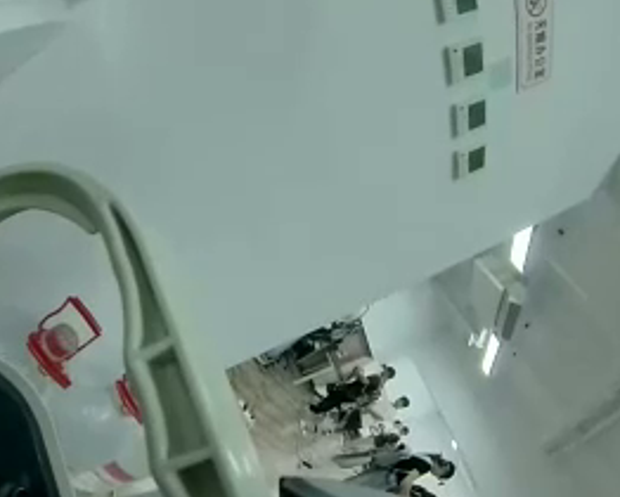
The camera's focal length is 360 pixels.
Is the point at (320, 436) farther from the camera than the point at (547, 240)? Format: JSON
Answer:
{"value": true}
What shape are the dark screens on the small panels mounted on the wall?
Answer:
They are roughly square.
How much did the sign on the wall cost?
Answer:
The photo doesn't show what the sign cost, so I can't tell.
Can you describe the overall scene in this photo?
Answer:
The view is tilted sideways and shows an indoor space with a large pale wall, a row of small wall panels and a sign. Several people are in a room in the background, with bright ceiling lights beyond them. In the foreground there is a pale curved plastic piece, with clear containers that have red parts next to it.
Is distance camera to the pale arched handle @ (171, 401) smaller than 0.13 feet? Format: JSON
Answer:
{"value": false}
